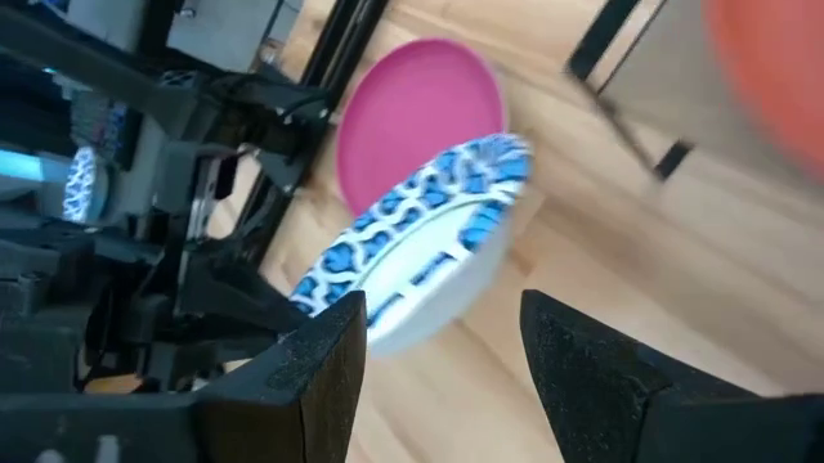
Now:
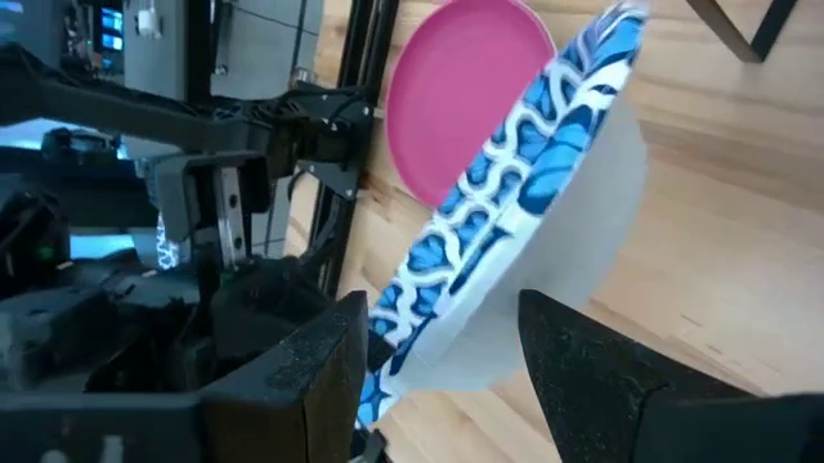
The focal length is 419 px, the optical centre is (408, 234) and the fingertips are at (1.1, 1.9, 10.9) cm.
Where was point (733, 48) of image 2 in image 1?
[641, 164]
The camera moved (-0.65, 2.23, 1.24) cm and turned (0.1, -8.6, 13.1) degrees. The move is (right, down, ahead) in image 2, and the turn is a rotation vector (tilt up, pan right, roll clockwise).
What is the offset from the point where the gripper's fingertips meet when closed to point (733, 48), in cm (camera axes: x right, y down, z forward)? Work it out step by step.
In image 1: (641, 164)
Lens distortion: small
With the camera's turn undone = (641, 164) rotated by (-0.1, 8.6, -13.1) degrees = (706, 94)
Parallax in y = 94 - 48 = 46 px
Pixels from centre = 94 - 234 = -140 px
Depth = (focal length * move down - pixels from centre * move ahead) / parallax = (419 * 2.23 - (-140) * 1.24) / 46 = (934.37 - (-173.6)) / 46 = 1107.97 / 46 = 24.1 cm
Right of the camera ≈ 18.9 cm
Down from the camera ≈ -10.9 cm
Offset = (right, down, depth) - fingertips = (18.9, -10.9, 24.1) - (1.1, 1.9, 10.9) = (17.8, -12.8, 13.2) cm
Between the fingers? no
